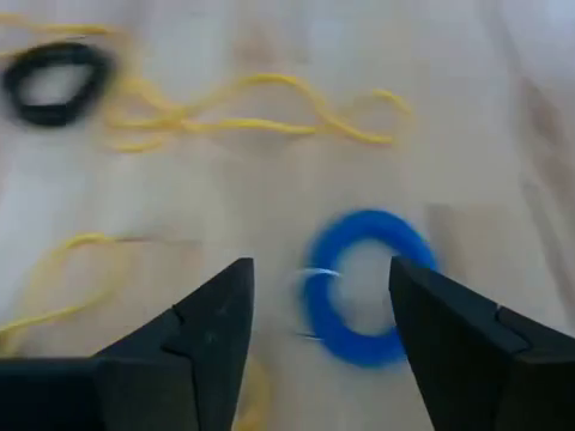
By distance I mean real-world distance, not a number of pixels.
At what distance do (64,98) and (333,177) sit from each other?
0.430 ft

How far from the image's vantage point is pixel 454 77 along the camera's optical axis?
0.603 feet

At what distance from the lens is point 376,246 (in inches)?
5.84

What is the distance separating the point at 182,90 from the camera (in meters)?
0.185

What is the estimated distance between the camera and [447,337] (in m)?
0.076

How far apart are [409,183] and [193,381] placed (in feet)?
0.409

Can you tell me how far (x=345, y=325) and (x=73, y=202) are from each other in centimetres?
11.8

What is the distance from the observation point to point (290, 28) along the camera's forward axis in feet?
0.661

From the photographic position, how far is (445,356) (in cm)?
7.7

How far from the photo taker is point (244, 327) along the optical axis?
0.304 ft

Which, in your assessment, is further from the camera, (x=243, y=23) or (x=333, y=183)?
(x=243, y=23)

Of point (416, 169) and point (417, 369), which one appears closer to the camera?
point (417, 369)

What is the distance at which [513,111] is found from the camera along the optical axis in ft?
0.572

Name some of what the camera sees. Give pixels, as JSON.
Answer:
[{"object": "ring", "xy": [368, 287]}]

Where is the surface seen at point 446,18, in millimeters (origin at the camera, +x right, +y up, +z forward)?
(83, 103, 202)

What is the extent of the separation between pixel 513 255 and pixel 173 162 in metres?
0.141

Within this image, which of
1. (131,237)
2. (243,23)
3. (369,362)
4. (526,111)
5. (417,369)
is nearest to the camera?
(417,369)

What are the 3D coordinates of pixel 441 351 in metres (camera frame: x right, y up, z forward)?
(0.031, -0.027, 0.078)
